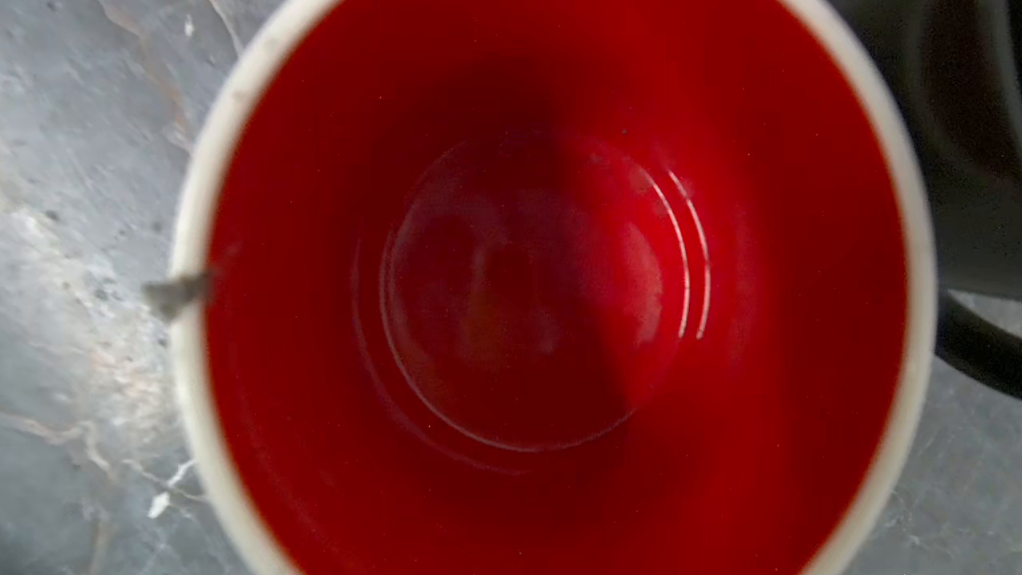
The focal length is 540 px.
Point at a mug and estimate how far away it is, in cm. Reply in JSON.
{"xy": [550, 343], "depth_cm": 12.9}
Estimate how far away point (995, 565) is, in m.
0.198
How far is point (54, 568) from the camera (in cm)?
12.5
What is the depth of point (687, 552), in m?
0.078
